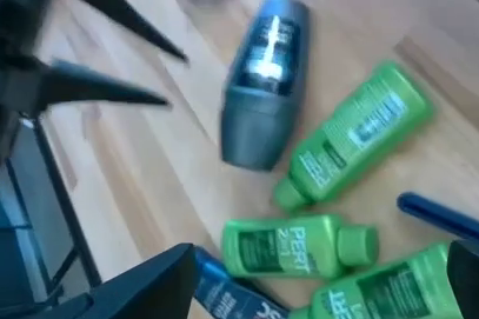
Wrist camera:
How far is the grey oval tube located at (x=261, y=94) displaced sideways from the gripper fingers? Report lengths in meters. Just about 0.030 meters to the left.
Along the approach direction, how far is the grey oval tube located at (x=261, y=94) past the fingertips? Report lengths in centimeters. 13.4 centimeters forward.
